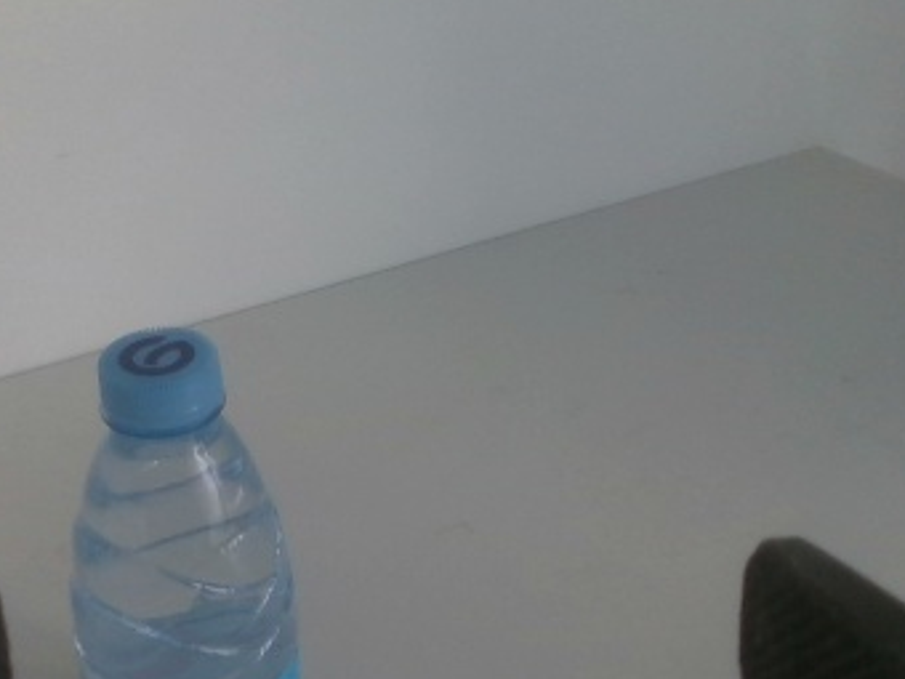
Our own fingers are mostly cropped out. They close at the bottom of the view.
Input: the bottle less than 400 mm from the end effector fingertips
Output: yes
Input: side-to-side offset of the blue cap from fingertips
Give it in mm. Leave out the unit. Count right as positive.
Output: -52
